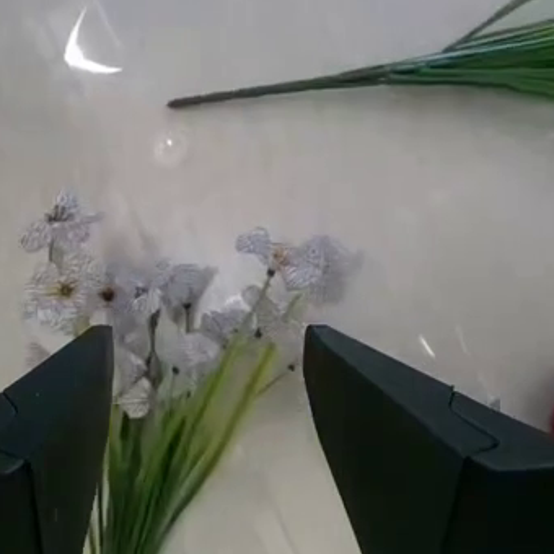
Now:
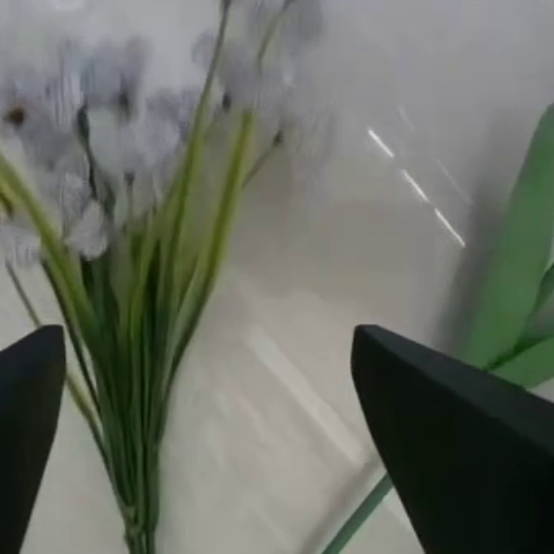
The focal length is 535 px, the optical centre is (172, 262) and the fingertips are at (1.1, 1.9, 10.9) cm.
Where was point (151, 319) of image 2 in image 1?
[164, 476]
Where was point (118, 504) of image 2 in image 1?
out of view
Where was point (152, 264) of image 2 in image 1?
[176, 434]
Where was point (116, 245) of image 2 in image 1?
[153, 413]
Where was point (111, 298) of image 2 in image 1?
[137, 452]
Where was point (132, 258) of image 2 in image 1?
[162, 426]
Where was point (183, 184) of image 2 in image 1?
[212, 384]
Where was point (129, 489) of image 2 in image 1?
out of view
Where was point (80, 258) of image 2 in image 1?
[124, 415]
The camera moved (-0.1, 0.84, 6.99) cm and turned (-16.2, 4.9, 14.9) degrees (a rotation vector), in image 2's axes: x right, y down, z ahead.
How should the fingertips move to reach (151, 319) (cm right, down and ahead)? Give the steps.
Match in image 1: (164, 476)
Lens distortion: small
Without the rotation = (164, 476) rotated by (16.2, -4.9, -14.9) degrees = (153, 317)
Shift in x = 153 - 151 = 2 px, too small to triangulate
Depth by eye ≈ 18.6 cm
Right of the camera = (x - centre x) * depth / focal length = (151 - 172) * 18.6 / 535 = -0.7 cm
Down from the camera = (y - centre y) * depth / focal length = (319 - 262) * 18.6 / 535 = 2.0 cm
Offset = (right, down, depth) - fingertips = (-0.7, 2.0, 18.6) - (1.1, 1.9, 10.9) = (-1.8, 0.1, 7.7) cm
Would closing now pinch that exact spot? no
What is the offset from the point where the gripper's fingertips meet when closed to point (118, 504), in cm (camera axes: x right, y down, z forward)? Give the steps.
Match in image 1: out of view, so can't triangulate
Depth by eye ≈ 20.8 cm
Right of the camera = (x - centre x) * depth / focal length = (118 - 172) * 20.8 / 535 = -2.1 cm
Down from the camera = (y - centre y) * depth / focal length = (504 - 262) * 20.8 / 535 = 9.4 cm
Offset = (right, down, depth) - fingertips = (-2.1, 9.4, 20.8) - (1.1, 1.9, 10.9) = (-3.2, 7.5, 9.9) cm
Would closing now pinch that exact spot? no
